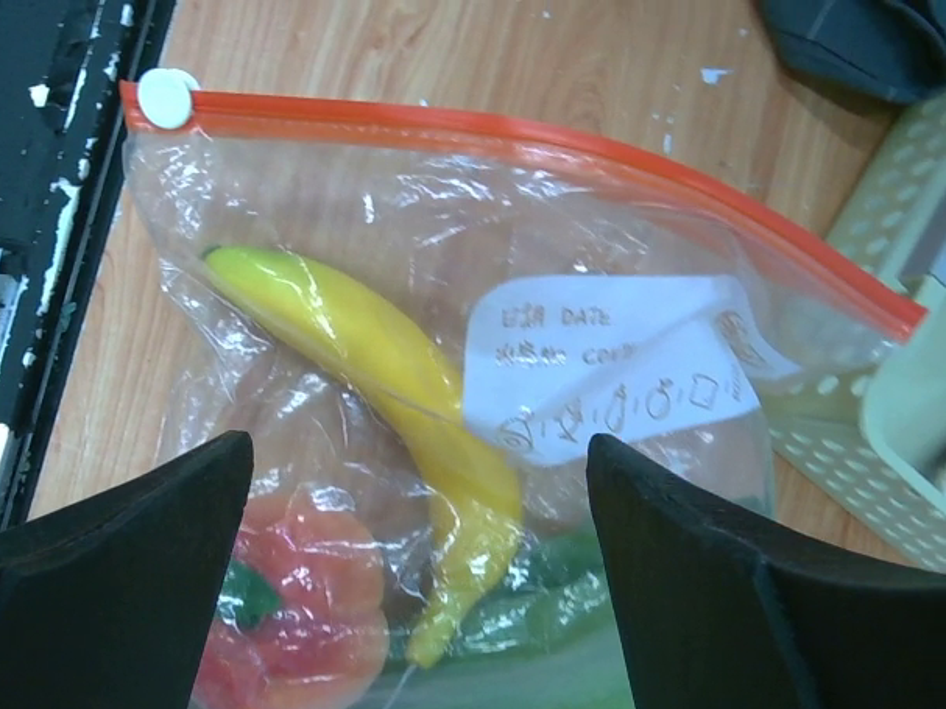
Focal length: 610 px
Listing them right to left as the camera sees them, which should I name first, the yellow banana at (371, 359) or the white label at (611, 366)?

The white label.

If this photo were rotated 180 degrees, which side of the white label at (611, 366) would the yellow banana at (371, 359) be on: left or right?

Right.

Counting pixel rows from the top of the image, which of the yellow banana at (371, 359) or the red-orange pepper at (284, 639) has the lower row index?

The yellow banana.

